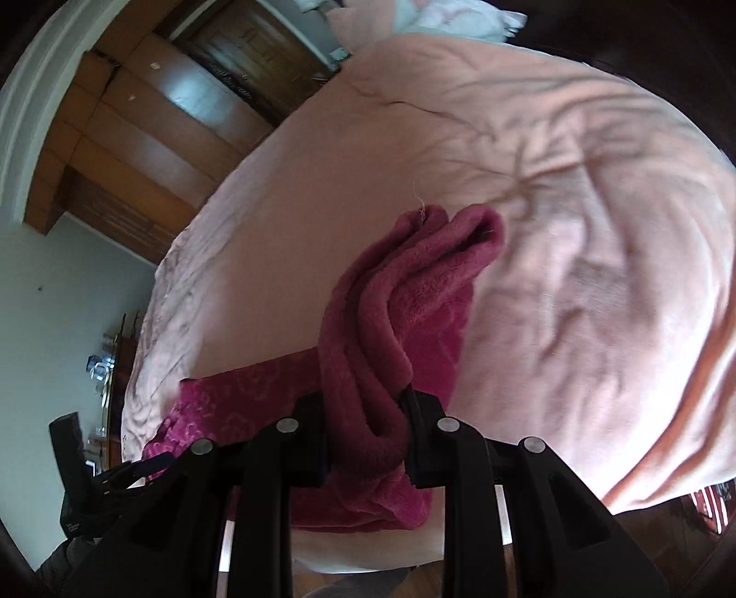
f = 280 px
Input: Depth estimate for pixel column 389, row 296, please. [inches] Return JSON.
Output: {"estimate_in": 4.4}
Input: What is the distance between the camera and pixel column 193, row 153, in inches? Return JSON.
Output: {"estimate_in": 78.8}
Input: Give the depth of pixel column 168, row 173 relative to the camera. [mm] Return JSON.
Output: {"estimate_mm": 2008}
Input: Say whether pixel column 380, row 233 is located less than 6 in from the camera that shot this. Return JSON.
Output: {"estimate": false}
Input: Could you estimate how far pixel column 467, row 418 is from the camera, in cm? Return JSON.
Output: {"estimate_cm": 20.4}
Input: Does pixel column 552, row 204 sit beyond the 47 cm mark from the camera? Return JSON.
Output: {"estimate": false}
